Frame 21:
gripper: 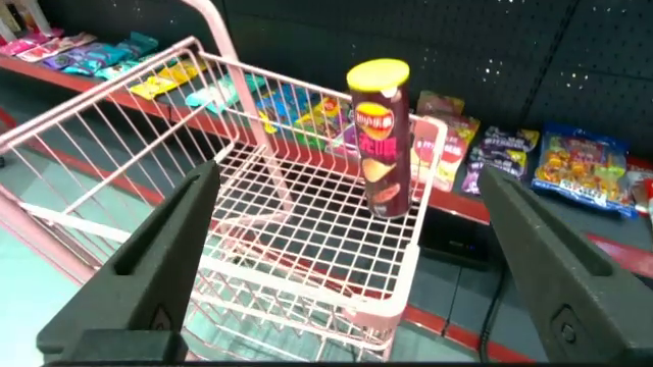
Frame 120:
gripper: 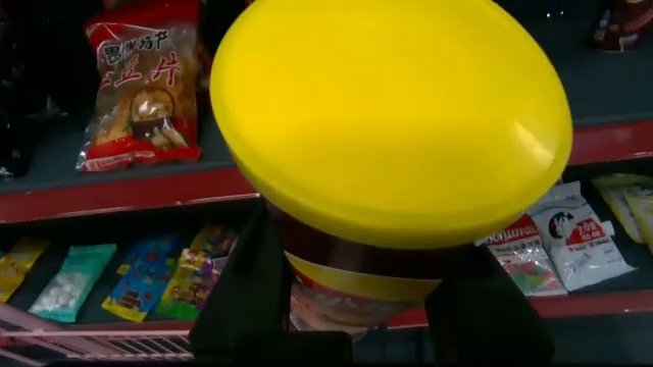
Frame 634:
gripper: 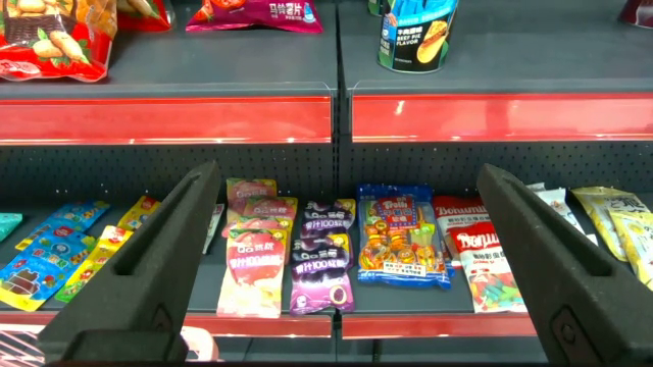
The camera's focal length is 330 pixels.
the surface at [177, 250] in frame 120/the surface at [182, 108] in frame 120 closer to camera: the surface at [182, 108] in frame 120
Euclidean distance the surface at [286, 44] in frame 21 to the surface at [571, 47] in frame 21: 68.2 cm
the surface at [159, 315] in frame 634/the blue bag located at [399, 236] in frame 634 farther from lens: the blue bag located at [399, 236] in frame 634
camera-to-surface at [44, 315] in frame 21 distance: 114.3 cm
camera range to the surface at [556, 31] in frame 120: 53.9 cm
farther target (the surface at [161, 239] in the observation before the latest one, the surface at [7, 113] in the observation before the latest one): the surface at [161, 239] in the observation before the latest one
